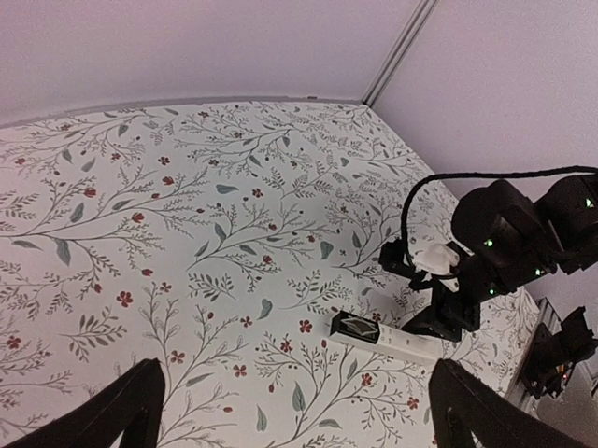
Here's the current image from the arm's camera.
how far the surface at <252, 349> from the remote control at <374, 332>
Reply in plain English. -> From the surface at <252, 349> to the remote control at <374, 332> it is 0.139 metres.
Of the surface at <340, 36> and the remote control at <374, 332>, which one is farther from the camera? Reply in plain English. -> Measured from the camera, the farther of the remote control at <374, 332> and the surface at <340, 36> is the surface at <340, 36>.
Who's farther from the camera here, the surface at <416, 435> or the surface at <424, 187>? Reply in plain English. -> Between the surface at <416, 435> and the surface at <424, 187>, the object deeper in the scene is the surface at <424, 187>.
